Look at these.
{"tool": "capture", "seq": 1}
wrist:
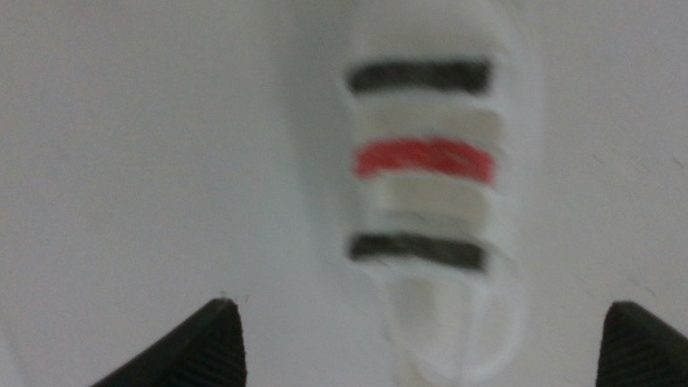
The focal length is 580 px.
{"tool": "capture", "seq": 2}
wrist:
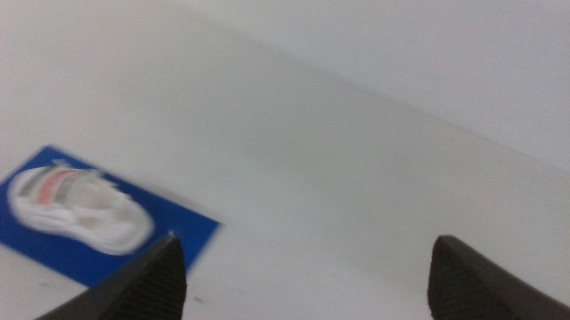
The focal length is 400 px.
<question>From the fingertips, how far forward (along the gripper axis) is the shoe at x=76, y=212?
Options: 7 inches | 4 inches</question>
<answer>7 inches</answer>
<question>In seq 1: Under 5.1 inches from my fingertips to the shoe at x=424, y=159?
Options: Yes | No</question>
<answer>Yes</answer>
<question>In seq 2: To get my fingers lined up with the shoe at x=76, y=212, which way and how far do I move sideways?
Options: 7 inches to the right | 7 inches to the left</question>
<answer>7 inches to the left</answer>
